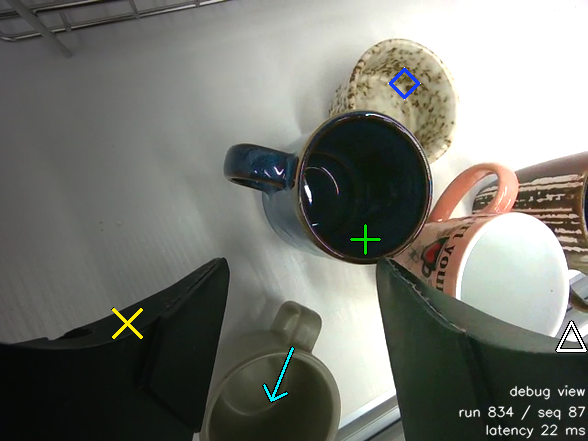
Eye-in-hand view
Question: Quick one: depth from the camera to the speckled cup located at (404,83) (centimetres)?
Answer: About 23.1 centimeters

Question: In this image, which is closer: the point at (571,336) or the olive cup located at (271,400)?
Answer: The olive cup located at (271,400)

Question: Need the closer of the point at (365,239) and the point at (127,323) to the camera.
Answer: The point at (127,323)

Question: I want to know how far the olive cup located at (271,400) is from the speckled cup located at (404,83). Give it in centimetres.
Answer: About 21.2 centimeters

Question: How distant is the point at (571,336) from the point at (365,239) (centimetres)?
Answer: About 24.4 centimeters

